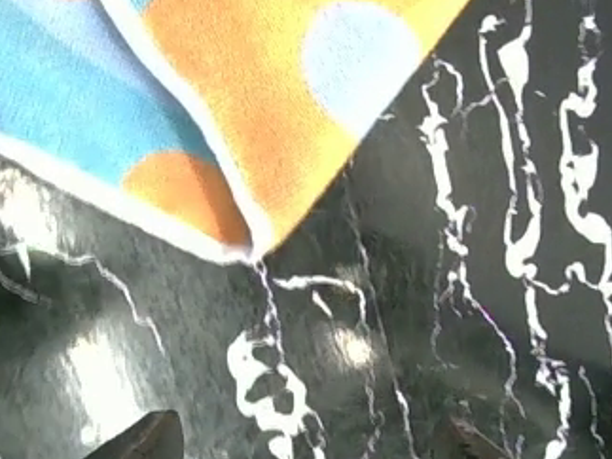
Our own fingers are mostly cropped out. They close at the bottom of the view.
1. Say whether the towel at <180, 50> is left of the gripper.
Yep.
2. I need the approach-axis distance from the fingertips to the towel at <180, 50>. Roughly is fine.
The towel at <180, 50>: 4 in.
